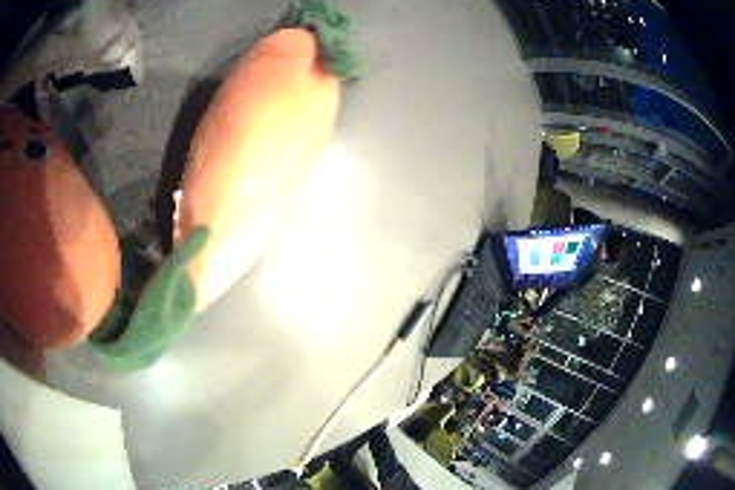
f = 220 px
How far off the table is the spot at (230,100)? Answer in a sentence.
Measured up from the table, the spot at (230,100) is at 4.7 cm.
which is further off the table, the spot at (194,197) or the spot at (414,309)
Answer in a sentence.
The one that's higher is the spot at (194,197).
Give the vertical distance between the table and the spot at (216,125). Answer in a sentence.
Measured up from the table, the spot at (216,125) is at 4.5 cm.
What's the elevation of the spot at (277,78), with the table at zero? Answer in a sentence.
Measured up from the table, the spot at (277,78) is at 5.6 cm.
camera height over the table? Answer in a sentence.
The camera is 14.9 cm above the table.
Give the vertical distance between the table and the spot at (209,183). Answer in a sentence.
The spot at (209,183) is 4.7 cm above the table.
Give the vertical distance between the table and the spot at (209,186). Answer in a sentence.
Measured up from the table, the spot at (209,186) is at 4.7 cm.
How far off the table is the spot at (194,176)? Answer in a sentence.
Relative to the table, the height of the spot at (194,176) is 4.2 cm.
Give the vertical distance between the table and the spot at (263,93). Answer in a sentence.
Relative to the table, the height of the spot at (263,93) is 5.5 cm.
